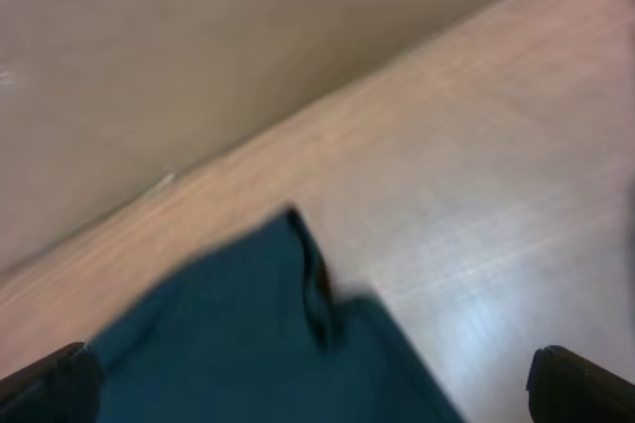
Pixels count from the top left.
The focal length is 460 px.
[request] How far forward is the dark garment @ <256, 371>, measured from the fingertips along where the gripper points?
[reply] Around 150 mm forward.
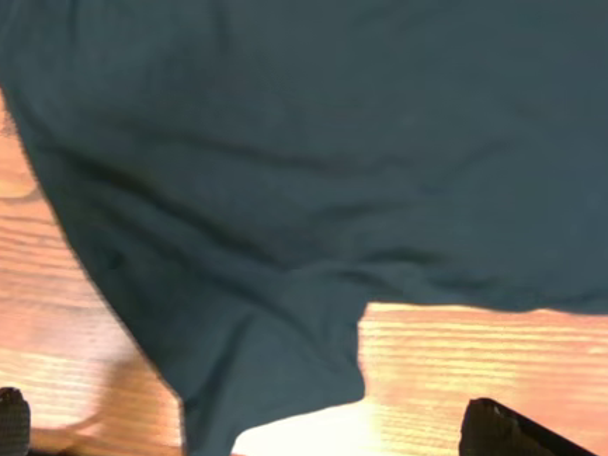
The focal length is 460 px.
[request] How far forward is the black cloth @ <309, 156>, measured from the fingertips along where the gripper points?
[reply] Around 229 mm forward.
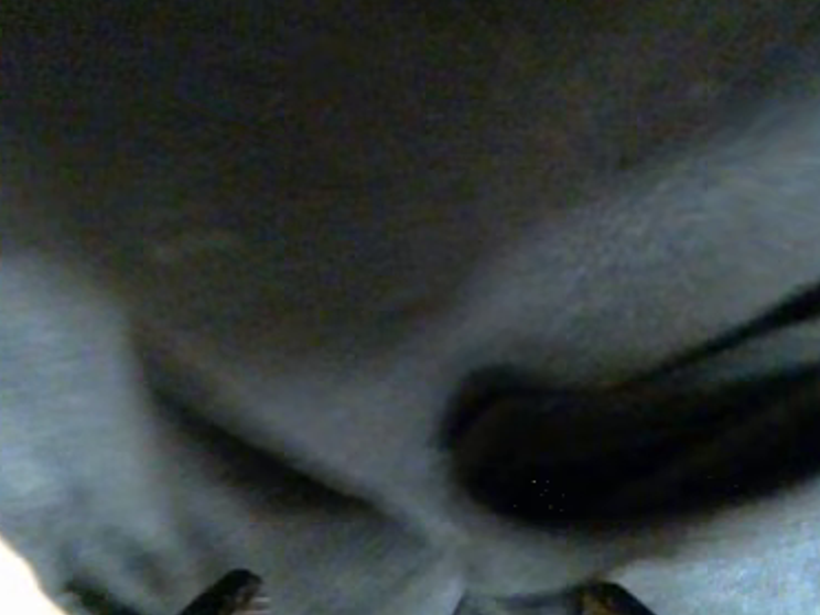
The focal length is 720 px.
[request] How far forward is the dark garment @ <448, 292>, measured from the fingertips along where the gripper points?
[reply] Around 20 mm forward.
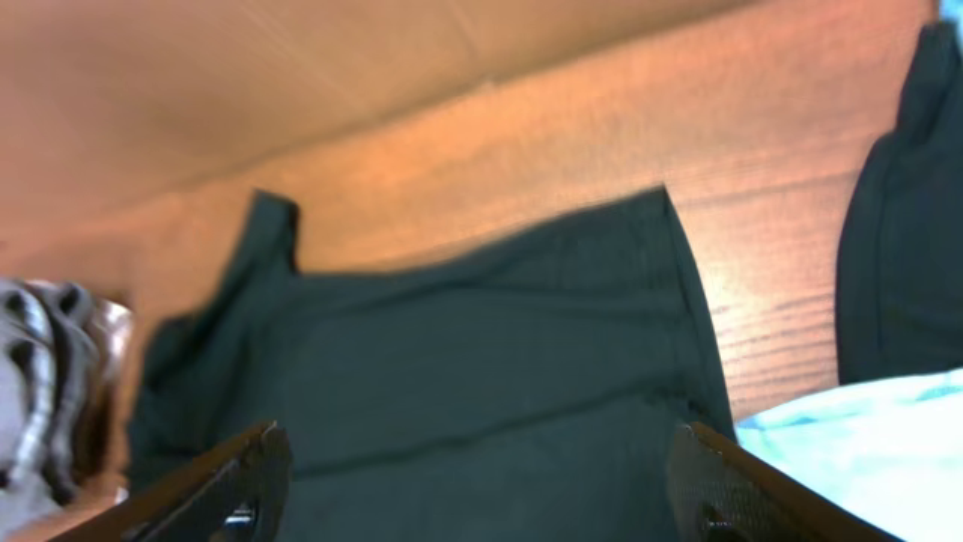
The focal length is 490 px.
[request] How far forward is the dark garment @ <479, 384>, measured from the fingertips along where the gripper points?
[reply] Around 269 mm forward.
